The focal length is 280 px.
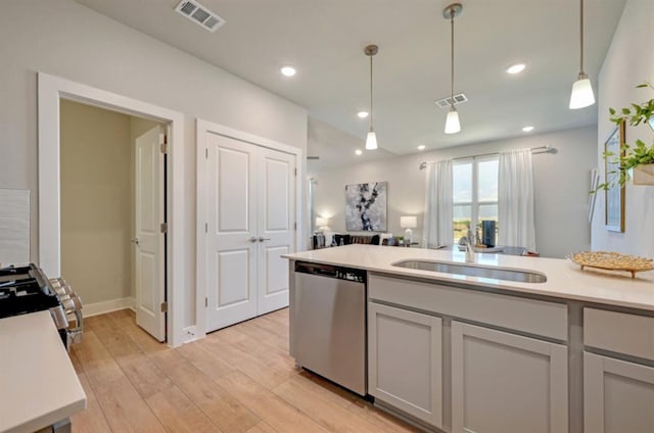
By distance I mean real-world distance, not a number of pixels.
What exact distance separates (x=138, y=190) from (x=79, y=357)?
1591 mm

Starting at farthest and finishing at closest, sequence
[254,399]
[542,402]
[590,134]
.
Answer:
[590,134], [254,399], [542,402]

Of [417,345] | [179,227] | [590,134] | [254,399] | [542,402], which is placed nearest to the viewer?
[542,402]

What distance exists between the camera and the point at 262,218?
3215 millimetres

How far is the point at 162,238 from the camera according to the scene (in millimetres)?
2506

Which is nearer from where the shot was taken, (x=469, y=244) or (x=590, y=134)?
(x=469, y=244)

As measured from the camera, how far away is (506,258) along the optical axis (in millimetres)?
1916

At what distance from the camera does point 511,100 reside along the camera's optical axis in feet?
11.8

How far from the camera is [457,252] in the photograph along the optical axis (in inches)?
89.0

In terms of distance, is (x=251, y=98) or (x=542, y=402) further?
(x=251, y=98)

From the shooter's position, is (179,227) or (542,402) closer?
(542,402)

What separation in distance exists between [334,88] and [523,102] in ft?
8.35

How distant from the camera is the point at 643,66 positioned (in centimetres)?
161

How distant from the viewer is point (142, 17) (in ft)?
6.88

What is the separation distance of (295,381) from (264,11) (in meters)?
2.70

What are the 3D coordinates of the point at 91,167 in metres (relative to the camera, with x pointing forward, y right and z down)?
(3.23, -2.76, -0.57)

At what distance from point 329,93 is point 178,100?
1.69 metres

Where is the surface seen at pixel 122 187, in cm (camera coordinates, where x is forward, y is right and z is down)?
(346, -257, -37)

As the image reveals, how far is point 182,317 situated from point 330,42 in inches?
109

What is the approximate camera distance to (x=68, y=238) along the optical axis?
3.10 meters

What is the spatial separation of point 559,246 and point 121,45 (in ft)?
21.7

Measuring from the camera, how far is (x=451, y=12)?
6.62ft

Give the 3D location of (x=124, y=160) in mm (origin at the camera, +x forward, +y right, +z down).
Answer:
(3465, -2549, -700)
